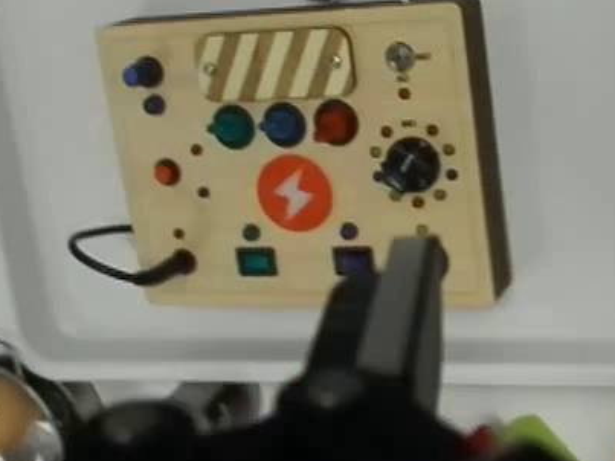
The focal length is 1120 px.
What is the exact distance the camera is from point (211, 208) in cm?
59.3

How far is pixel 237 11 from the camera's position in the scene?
0.577 meters

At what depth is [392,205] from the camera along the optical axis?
544 mm

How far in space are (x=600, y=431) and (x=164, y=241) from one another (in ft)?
0.813

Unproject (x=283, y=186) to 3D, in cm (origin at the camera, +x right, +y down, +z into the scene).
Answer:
(-1.1, -2.2, 56.9)

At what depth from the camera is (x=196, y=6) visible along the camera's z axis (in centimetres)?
59.3

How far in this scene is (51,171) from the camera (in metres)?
0.667

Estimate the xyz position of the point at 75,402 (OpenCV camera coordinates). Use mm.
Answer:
(-130, 98, 697)

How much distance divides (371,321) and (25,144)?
22.27 inches

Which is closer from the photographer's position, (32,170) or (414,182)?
(414,182)

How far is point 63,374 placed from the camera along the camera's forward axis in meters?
0.677

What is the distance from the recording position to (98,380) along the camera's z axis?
0.702m

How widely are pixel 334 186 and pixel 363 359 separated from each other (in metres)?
0.429

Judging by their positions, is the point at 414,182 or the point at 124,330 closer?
the point at 414,182

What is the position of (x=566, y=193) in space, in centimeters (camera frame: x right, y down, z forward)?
(12.5, -1.8, 53.1)

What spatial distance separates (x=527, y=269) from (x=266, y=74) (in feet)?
0.526

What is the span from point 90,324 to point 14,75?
0.483ft

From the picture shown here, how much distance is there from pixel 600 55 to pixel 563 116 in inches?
1.37

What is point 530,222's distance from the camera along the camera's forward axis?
0.545 m

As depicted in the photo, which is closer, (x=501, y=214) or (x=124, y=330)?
(x=501, y=214)

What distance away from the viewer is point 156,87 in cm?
58.5
